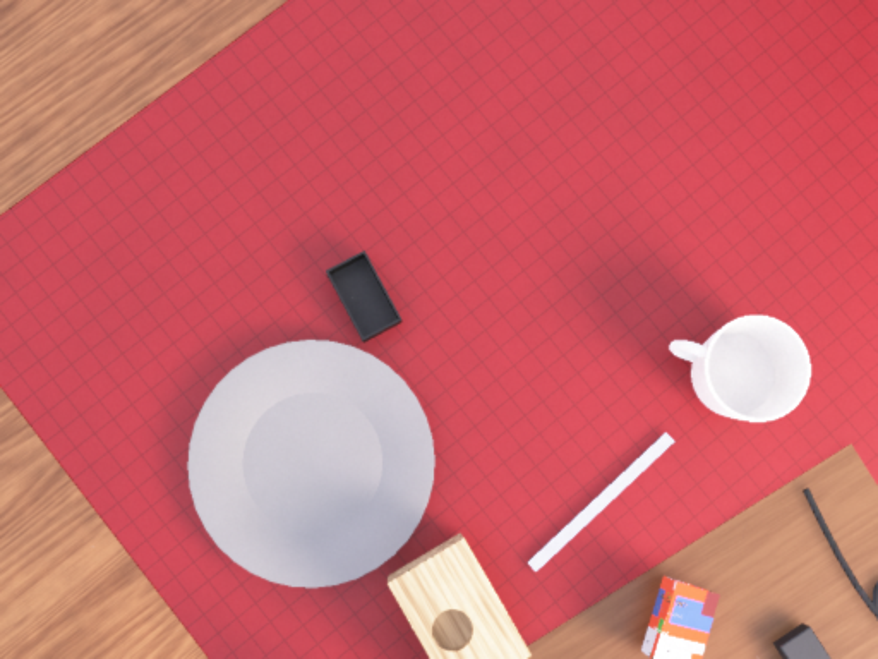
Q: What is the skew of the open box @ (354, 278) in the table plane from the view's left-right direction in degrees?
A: 62 degrees
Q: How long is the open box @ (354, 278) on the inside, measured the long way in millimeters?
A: 70 mm
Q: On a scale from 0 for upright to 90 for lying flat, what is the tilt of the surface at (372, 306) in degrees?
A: 90 degrees
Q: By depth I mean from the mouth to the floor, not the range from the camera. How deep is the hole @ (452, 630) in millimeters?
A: 20 mm
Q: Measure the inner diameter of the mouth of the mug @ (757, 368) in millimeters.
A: 90 mm
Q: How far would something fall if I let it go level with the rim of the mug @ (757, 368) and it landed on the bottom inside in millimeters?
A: 74 mm
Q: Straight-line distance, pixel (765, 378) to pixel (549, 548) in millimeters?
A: 264 mm
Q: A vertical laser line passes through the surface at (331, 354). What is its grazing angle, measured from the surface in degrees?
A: 77 degrees
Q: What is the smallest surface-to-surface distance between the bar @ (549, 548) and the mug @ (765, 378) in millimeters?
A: 46 mm
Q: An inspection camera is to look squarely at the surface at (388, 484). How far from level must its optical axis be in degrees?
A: 72 degrees
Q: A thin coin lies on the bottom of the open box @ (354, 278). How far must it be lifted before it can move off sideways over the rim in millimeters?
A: 22 mm
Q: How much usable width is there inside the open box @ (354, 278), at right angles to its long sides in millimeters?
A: 37 mm
